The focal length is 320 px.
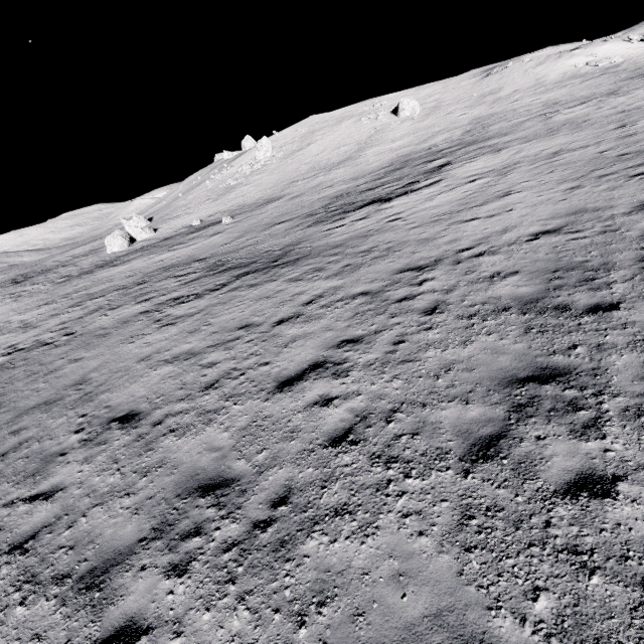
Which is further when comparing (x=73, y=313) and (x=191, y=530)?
(x=73, y=313)

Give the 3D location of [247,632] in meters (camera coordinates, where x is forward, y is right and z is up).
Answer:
(3.54, -0.82, -3.41)

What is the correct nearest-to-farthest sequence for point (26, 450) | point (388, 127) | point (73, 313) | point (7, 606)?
point (7, 606) → point (26, 450) → point (73, 313) → point (388, 127)

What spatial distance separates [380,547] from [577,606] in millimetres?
1872

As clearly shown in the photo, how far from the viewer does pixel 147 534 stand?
4.98m

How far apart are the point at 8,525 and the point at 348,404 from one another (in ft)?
22.3

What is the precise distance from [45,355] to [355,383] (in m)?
15.0

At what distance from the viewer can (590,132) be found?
1916 cm

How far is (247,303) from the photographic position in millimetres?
12266

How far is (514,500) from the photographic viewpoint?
386cm

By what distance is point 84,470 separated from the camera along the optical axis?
6.79m

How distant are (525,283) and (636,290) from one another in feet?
6.43

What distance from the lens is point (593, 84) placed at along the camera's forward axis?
1288 inches

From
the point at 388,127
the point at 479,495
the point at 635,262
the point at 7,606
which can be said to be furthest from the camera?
the point at 388,127

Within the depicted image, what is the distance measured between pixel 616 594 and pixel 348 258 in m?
11.5

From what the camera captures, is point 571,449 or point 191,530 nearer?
point 571,449

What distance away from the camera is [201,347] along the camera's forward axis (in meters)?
10.2

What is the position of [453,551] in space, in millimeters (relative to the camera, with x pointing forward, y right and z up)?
(3605, 1470, -2575)

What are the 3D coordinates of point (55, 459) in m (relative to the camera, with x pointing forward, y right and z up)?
(7.43, -6.14, -3.17)

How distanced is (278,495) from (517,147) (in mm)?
25664

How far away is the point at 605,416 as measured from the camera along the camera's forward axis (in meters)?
4.42

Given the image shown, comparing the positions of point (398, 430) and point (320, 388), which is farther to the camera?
point (320, 388)

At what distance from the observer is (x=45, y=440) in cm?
828
